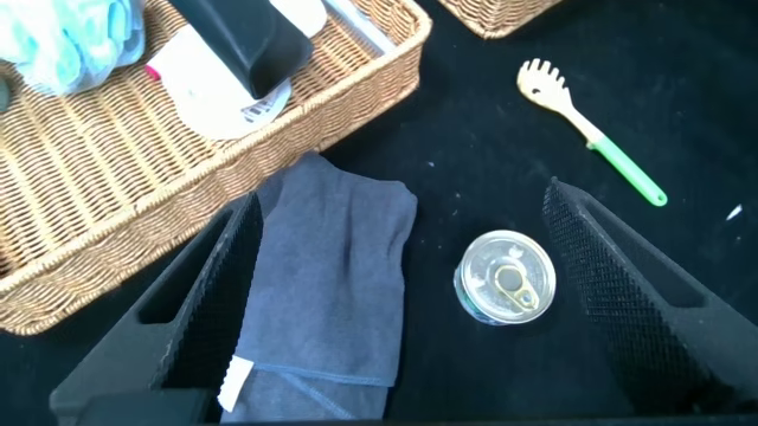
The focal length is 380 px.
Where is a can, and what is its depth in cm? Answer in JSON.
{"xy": [503, 279], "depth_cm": 26.8}
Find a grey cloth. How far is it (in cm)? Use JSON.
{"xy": [322, 324], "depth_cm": 26.9}
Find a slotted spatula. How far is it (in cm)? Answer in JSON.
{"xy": [540, 82], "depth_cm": 36.4}
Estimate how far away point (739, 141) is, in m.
0.36
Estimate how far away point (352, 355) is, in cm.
26.6
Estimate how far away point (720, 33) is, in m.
0.41
